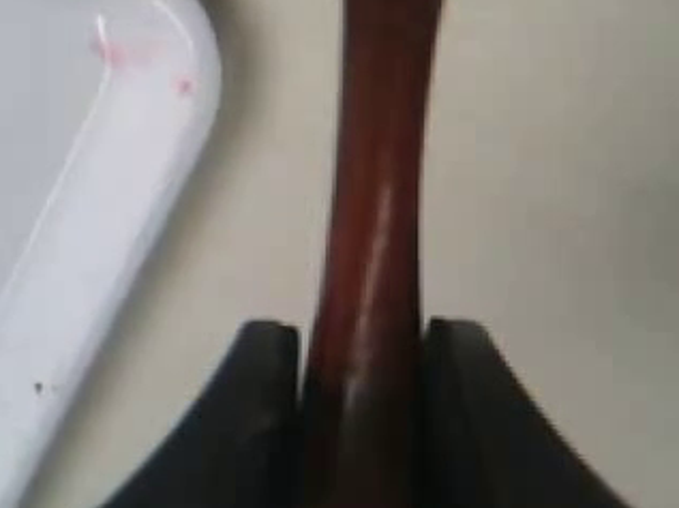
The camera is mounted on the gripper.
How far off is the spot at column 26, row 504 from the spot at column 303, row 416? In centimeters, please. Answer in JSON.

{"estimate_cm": 16.2}

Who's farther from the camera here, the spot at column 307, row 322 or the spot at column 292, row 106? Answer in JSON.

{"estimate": "spot at column 307, row 322"}

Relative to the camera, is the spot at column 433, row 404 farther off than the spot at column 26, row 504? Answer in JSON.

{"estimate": false}

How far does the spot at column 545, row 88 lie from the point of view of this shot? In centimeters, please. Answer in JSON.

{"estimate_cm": 23.1}

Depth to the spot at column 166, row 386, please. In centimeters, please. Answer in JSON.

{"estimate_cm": 24.6}

